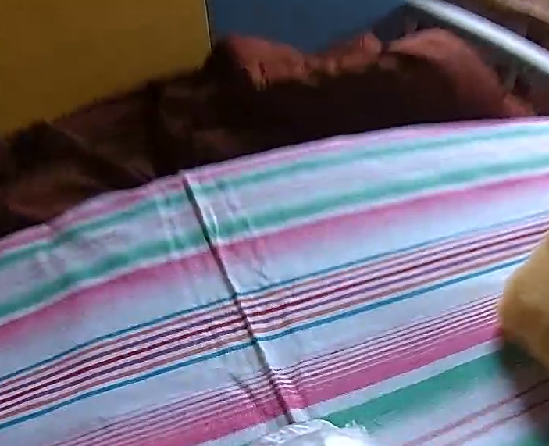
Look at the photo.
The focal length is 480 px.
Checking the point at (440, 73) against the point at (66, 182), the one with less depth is the point at (440, 73).
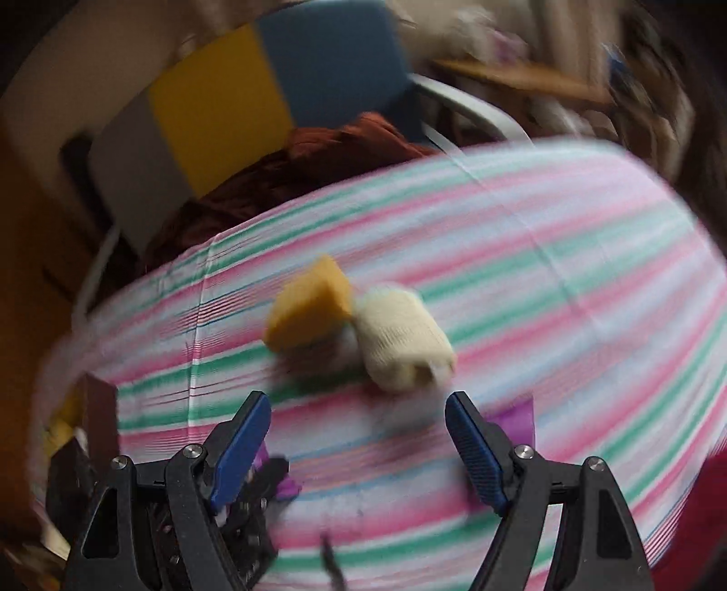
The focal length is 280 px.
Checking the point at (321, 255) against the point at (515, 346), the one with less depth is the point at (515, 346).
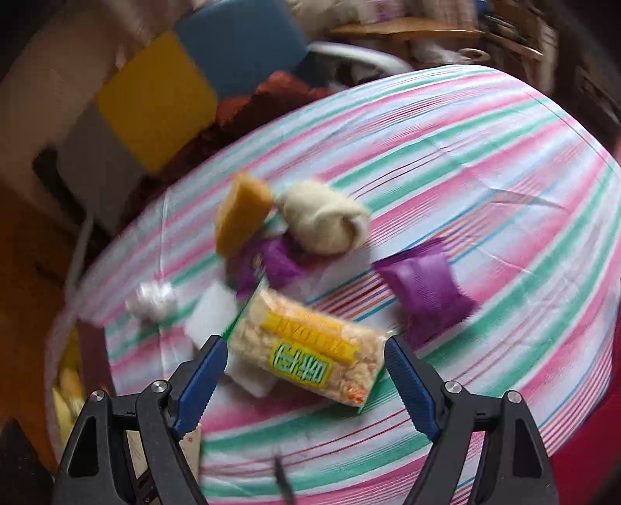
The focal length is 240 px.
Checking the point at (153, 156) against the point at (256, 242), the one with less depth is the point at (256, 242).
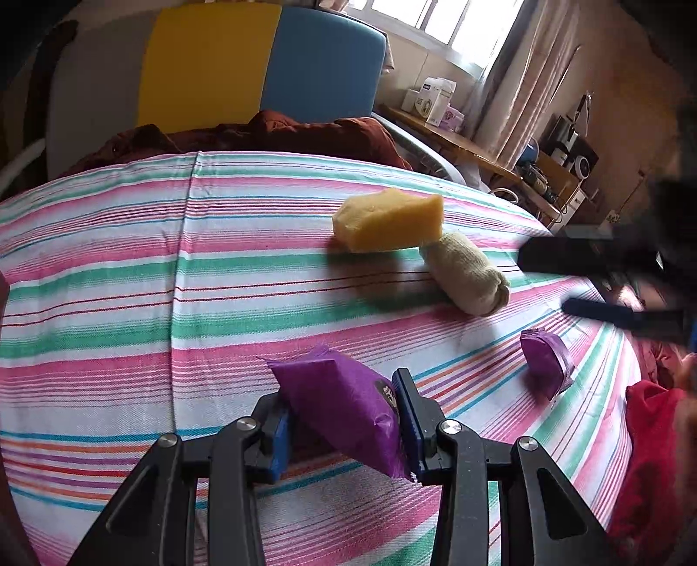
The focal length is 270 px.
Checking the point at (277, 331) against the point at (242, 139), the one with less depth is the point at (277, 331).
